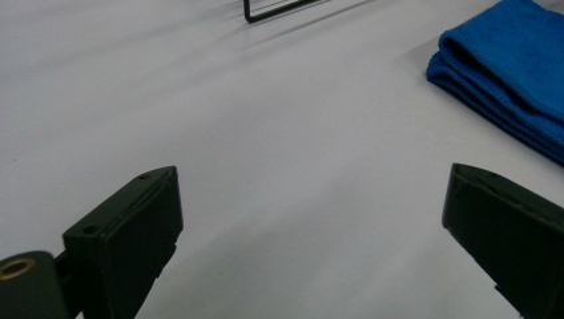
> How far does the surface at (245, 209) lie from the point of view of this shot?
Roughly 14 centimeters.
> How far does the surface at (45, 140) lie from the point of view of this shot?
Roughly 15 centimeters.
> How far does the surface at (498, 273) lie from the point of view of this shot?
Roughly 7 centimeters.
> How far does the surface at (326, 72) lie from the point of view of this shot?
Roughly 20 centimeters.
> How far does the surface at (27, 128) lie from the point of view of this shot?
Roughly 16 centimeters.
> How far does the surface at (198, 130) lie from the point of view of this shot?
Roughly 17 centimeters.
